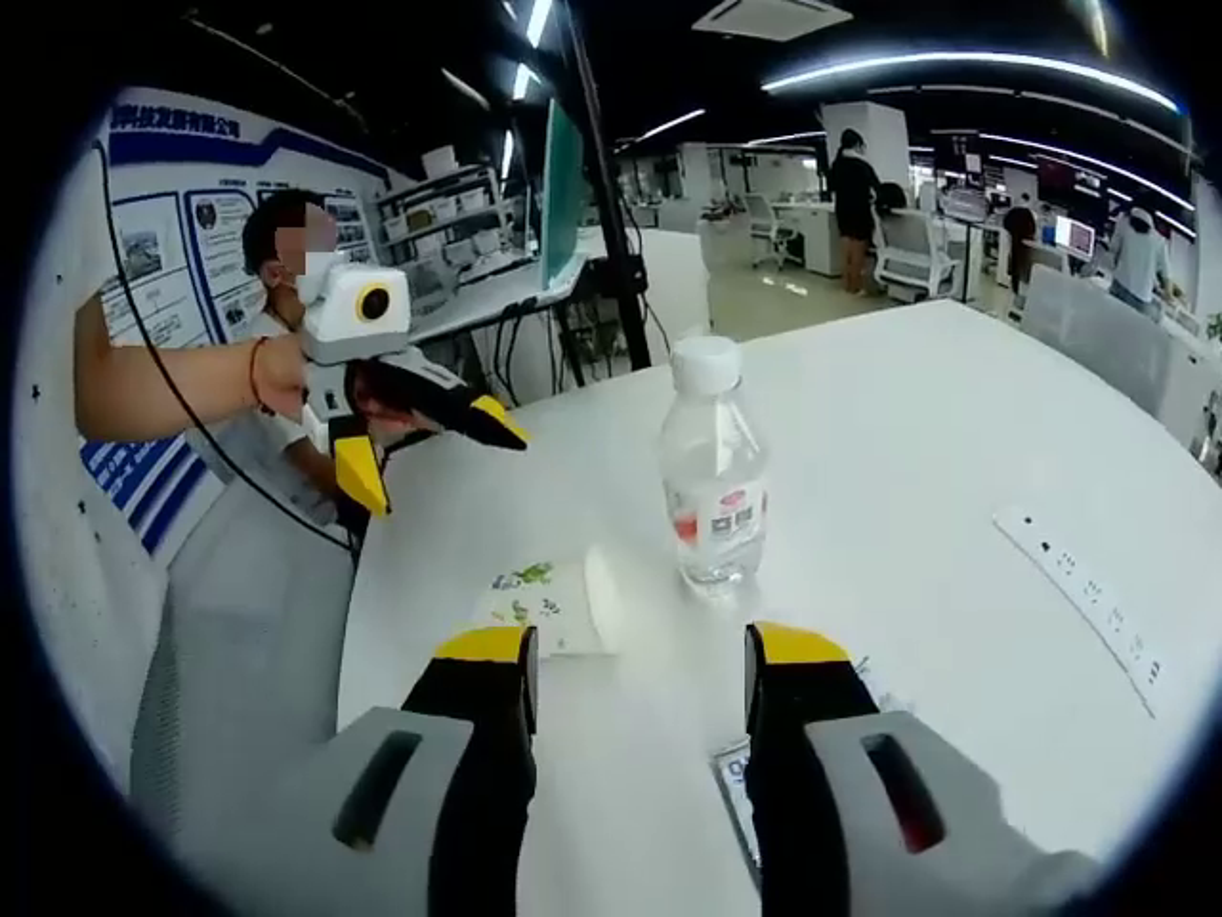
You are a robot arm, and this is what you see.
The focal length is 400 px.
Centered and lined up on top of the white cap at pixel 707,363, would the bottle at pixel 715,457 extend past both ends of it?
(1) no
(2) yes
(2) yes
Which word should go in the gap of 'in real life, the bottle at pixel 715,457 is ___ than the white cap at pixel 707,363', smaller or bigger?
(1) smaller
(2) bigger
(2) bigger
